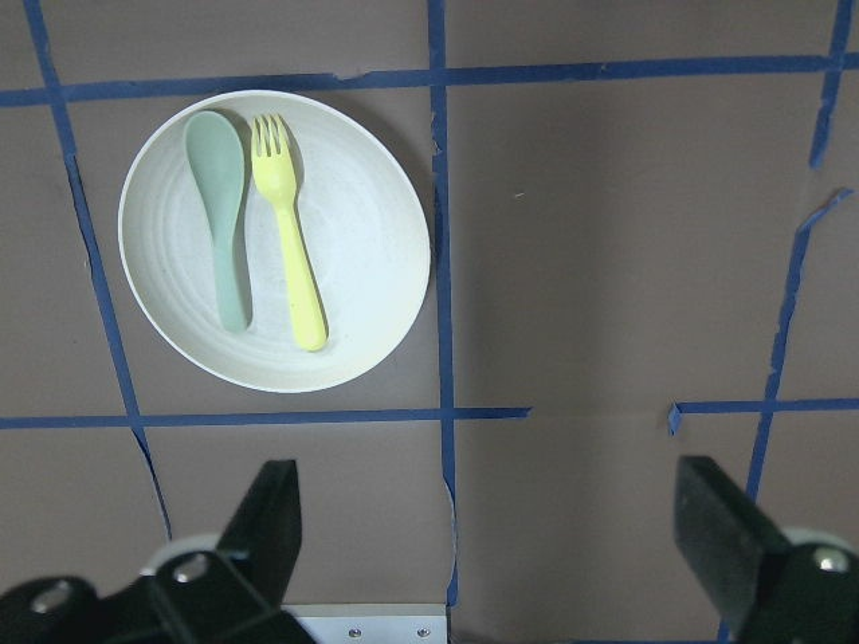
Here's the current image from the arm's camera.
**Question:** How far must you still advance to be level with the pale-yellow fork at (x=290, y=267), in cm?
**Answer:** 26.5 cm.

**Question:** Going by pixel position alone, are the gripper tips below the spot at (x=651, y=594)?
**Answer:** No.

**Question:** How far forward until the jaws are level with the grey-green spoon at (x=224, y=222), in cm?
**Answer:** 25.6 cm.

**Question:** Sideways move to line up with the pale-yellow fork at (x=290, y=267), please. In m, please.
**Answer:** 0.117 m left.

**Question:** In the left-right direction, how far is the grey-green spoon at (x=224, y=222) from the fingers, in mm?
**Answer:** 156 mm left.

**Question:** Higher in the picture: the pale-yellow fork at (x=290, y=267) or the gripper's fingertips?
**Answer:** The pale-yellow fork at (x=290, y=267).

